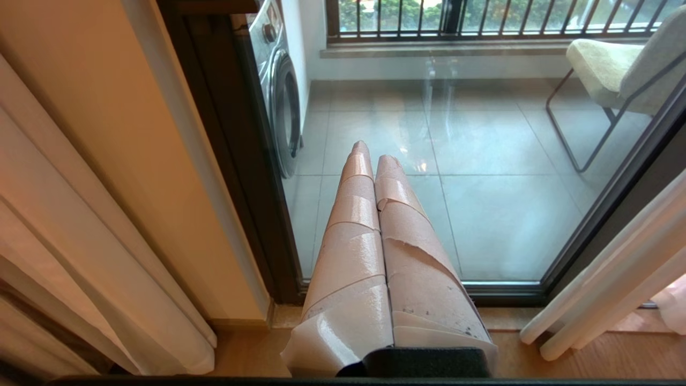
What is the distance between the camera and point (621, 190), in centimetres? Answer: Close to 82cm.
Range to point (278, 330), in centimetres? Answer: 119cm or so.
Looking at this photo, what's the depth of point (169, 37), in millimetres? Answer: Roughly 573mm from the viewpoint.
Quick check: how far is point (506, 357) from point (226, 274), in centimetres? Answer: About 92cm apart.
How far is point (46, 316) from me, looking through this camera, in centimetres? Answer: I'd say 77cm.
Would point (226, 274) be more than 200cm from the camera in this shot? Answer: No
